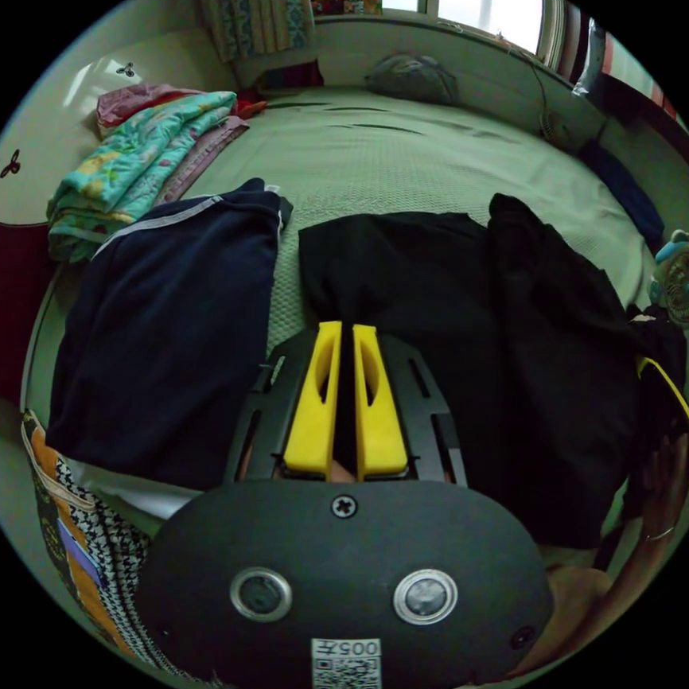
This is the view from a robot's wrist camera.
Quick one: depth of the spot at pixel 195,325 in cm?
15.8 centimeters.
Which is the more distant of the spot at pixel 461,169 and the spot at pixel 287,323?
The spot at pixel 461,169.
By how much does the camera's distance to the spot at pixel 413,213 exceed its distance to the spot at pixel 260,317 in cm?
9.0 centimeters.
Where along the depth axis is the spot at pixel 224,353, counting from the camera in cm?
15.9 centimeters.
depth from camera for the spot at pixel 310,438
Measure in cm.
7.0 centimeters.
